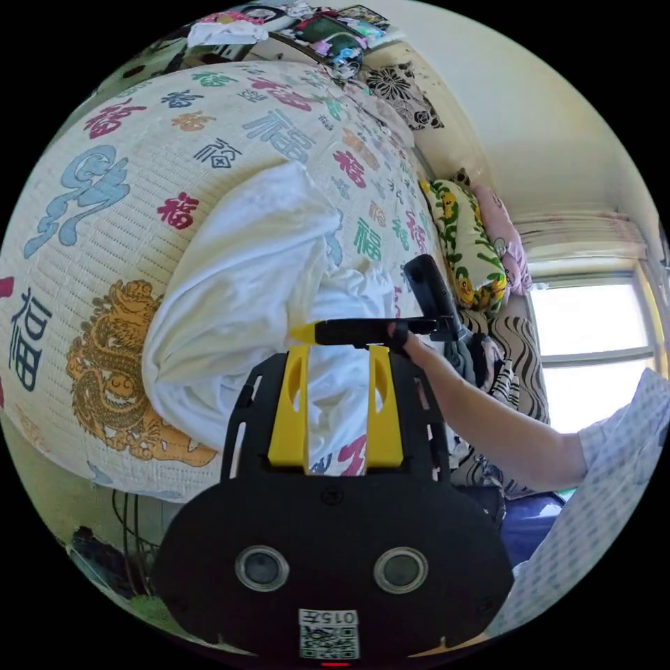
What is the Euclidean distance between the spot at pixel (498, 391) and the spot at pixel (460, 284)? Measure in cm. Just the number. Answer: 71.7
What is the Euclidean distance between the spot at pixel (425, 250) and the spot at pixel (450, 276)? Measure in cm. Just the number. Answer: 52.7
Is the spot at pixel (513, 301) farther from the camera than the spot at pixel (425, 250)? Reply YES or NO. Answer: YES
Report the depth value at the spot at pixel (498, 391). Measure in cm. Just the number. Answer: 73.5
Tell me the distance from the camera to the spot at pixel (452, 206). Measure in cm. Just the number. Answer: 102.5
